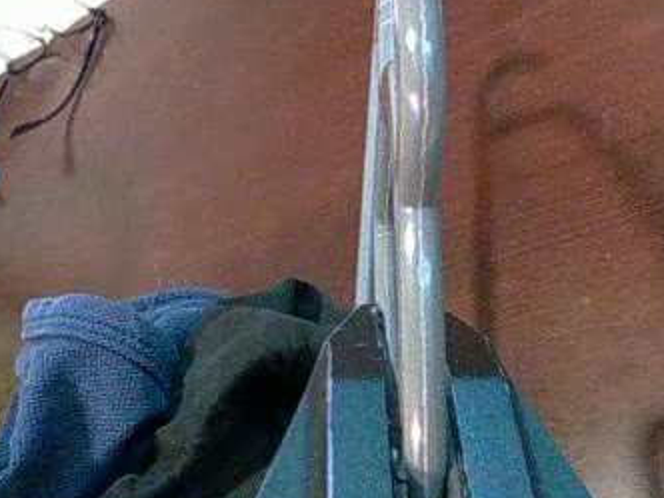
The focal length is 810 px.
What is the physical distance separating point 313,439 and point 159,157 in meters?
0.384

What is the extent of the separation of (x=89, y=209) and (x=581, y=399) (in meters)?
0.333

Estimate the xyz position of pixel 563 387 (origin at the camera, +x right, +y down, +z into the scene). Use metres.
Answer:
(0.062, 0.037, 0.217)

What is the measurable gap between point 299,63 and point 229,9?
0.117 m

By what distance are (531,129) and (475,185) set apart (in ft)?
0.087

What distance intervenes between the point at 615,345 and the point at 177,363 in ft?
0.402

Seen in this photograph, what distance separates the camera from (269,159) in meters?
0.371

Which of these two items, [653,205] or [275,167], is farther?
[275,167]

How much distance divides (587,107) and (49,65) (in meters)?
0.522

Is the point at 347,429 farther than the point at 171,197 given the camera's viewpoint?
No

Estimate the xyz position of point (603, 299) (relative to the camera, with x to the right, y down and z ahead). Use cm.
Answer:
(7.5, 1.4, 22.3)

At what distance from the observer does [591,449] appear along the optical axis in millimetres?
205

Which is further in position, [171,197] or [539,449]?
[171,197]

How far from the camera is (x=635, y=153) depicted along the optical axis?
0.241 metres

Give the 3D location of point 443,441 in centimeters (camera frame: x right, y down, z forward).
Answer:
(1.1, 1.8, 7.8)

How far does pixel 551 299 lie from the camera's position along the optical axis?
9.17 inches

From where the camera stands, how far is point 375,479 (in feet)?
0.241

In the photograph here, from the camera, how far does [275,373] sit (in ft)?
0.678

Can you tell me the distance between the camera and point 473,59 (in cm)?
30.9

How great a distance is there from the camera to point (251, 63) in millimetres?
434

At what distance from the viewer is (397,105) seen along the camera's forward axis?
86mm

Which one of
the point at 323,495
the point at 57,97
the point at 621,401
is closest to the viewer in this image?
the point at 323,495

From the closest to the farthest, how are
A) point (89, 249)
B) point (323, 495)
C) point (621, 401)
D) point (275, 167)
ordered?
point (323, 495)
point (621, 401)
point (275, 167)
point (89, 249)
